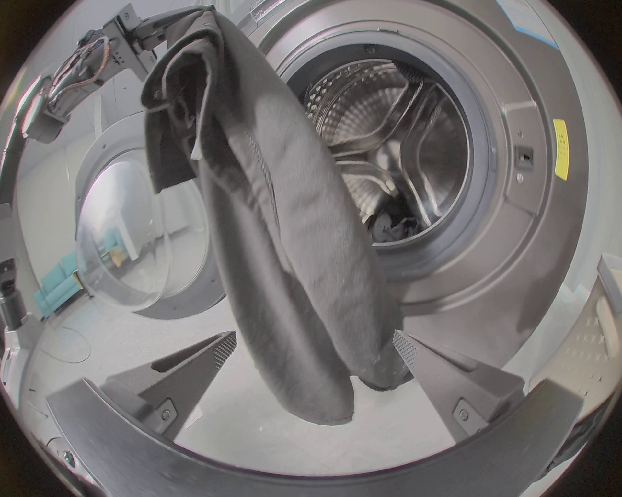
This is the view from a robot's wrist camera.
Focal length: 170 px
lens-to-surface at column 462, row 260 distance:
155 mm.
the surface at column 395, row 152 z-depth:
367 mm.
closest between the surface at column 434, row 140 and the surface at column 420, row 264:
The surface at column 420, row 264.
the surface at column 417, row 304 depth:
214 mm.
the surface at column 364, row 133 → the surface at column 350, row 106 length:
99 mm.
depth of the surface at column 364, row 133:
394 mm.
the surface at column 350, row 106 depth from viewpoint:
389 mm.
